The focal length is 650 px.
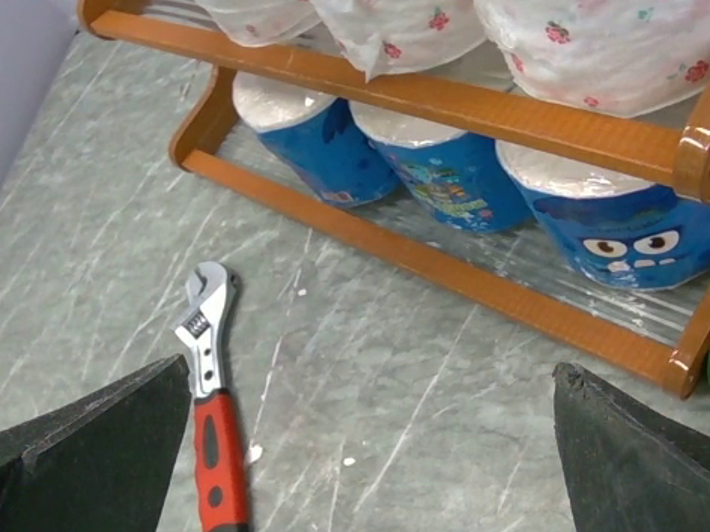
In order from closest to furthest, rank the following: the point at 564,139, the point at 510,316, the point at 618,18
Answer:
the point at 618,18 < the point at 564,139 < the point at 510,316

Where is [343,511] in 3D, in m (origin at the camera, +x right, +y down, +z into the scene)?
(-0.007, 0.157, 0.411)

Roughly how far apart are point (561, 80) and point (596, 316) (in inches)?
6.25

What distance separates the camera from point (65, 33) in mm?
993

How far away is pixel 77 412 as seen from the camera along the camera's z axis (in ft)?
0.360

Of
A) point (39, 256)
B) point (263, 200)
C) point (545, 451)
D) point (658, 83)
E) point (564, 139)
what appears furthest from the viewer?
point (39, 256)

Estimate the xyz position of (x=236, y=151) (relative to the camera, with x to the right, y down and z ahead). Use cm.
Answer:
(-11.1, -10.8, 62.9)

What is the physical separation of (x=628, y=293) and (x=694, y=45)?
7.07 inches

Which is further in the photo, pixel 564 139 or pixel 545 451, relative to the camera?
pixel 545 451

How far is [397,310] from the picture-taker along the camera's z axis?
45.9 centimetres

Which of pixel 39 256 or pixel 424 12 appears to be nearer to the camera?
pixel 424 12

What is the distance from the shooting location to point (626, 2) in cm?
20.8

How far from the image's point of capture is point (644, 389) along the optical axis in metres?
0.351

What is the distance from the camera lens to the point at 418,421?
1.353ft

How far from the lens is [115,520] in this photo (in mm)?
112

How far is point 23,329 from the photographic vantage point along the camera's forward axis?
2.234 feet

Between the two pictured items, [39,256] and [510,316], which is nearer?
[510,316]

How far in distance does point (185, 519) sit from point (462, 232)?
0.287 meters

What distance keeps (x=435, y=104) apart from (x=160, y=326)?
365mm

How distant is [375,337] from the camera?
1.501 ft

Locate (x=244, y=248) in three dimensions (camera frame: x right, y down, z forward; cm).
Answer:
(-9.4, -1.4, 56.6)

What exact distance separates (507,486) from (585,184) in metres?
0.182

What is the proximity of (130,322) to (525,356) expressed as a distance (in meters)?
0.370
